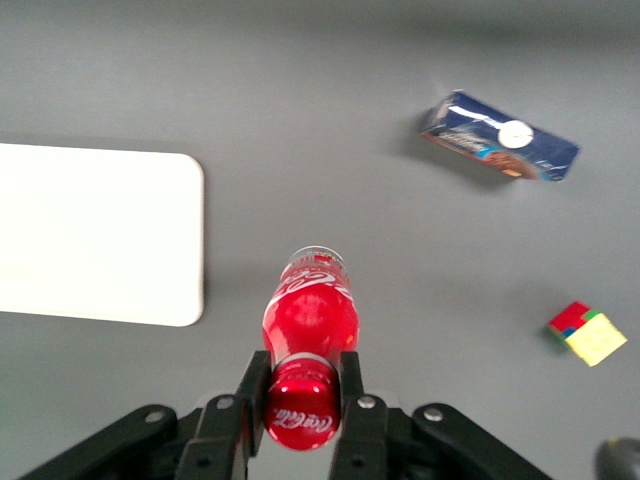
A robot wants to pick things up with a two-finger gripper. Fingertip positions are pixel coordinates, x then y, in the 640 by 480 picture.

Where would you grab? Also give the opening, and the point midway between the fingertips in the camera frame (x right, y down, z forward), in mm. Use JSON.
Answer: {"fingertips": [[487, 169], [519, 105]], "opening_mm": 79, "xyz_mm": [208, -120, 447]}

